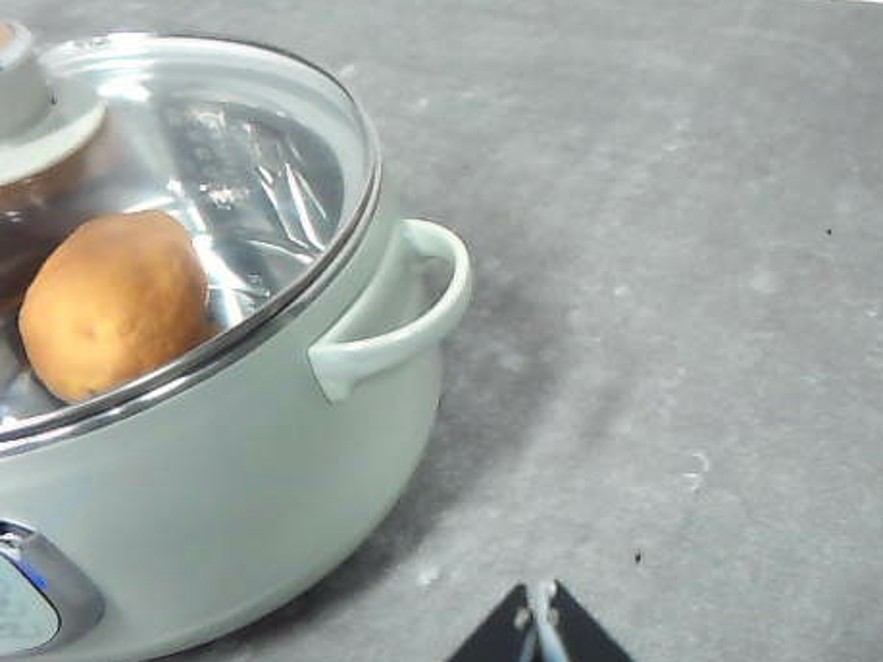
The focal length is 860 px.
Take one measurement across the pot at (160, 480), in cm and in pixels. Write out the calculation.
Real size ≈ 24.8 cm
Opposite edges: (190, 37), (190, 647)
Size in pixels = 647 − 37 = 610 px
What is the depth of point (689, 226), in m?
0.49
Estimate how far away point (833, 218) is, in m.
0.48
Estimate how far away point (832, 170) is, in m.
0.51
